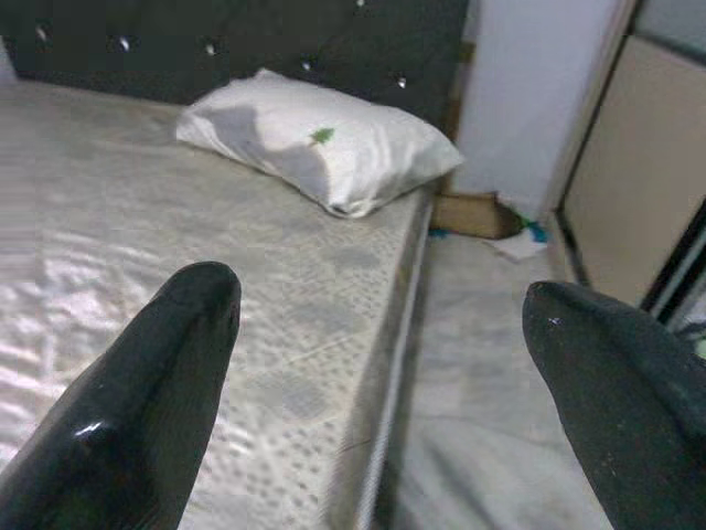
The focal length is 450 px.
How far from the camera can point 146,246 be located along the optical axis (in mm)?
741

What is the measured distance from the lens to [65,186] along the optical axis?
88.5 centimetres

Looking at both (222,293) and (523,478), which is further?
(523,478)

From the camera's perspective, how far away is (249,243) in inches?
30.66

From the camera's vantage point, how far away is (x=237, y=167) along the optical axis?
101.5cm

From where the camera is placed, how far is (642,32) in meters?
1.195

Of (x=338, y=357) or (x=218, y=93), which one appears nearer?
(x=338, y=357)

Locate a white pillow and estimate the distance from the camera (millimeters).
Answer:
(319, 138), 897 millimeters

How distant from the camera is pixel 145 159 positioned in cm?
101.4

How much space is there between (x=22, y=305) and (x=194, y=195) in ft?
1.216

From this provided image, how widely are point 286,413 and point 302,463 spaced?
0.063 m

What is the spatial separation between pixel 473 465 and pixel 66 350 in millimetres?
739

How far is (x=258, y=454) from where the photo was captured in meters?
0.465

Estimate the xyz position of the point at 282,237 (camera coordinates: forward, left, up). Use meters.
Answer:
(0.801, 0.134, 0.051)

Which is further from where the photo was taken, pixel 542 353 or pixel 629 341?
pixel 542 353

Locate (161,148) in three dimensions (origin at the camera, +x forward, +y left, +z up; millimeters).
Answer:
(1067, 469, 281)

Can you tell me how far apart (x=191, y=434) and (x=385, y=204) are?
872mm

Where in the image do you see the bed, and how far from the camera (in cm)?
(131,244), 74.4 cm

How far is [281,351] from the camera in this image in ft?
1.909

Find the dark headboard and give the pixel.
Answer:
(253, 44)

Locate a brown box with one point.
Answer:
(475, 214)
